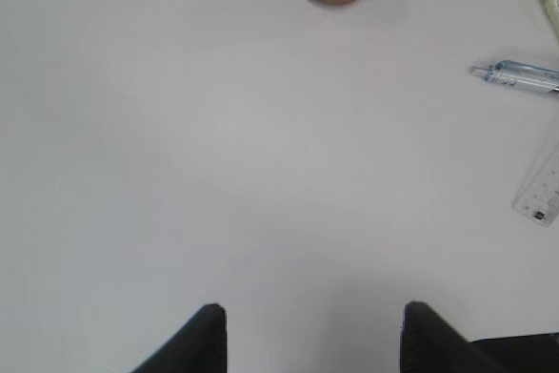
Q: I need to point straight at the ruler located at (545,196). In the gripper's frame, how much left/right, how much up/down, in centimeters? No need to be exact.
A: Right: 17 cm, then down: 4 cm
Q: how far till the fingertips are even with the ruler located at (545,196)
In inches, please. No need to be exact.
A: 9 in
